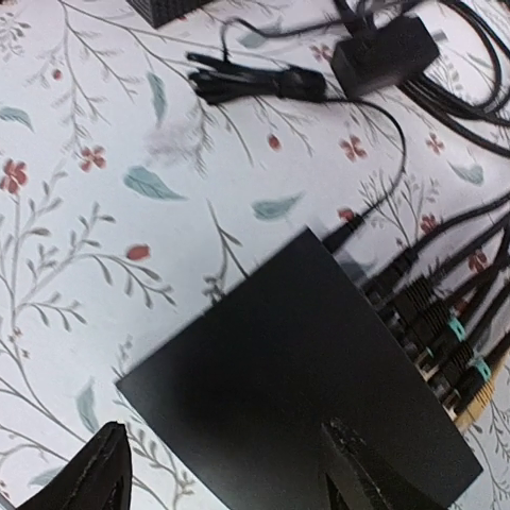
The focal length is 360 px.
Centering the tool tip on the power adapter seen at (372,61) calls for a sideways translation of 6.9 cm to the right.
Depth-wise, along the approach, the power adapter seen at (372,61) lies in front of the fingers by 10.3 cm.
